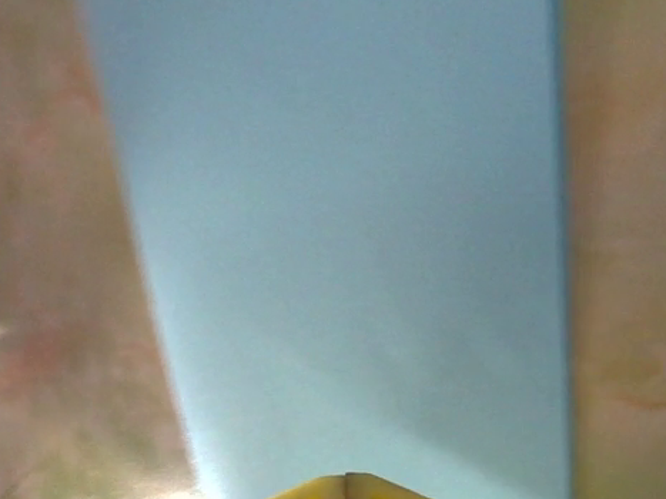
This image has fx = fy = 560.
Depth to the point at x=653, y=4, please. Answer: 68 millimeters.
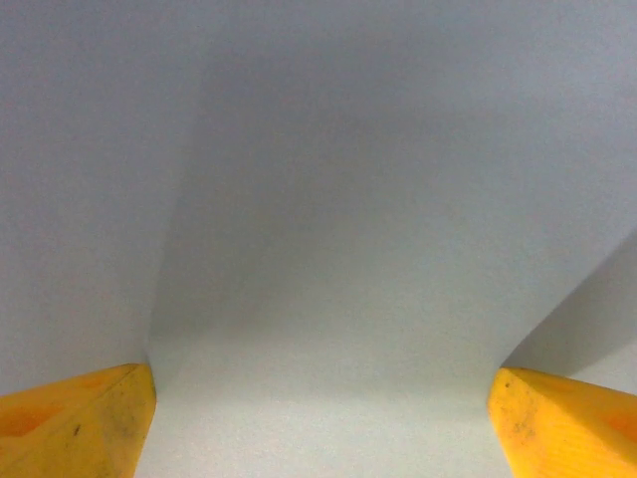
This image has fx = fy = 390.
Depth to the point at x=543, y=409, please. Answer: 74 millimeters.
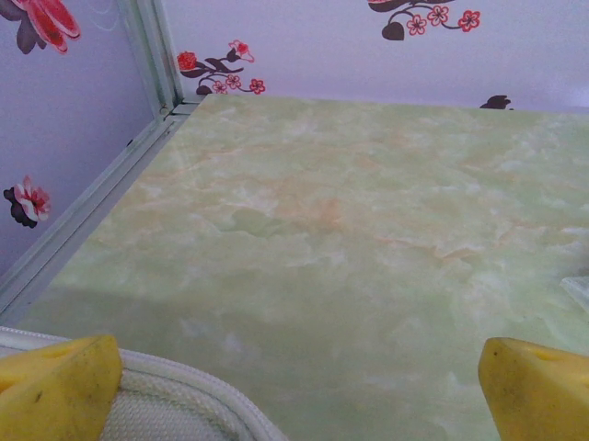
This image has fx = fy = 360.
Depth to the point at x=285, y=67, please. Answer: 433 millimeters.
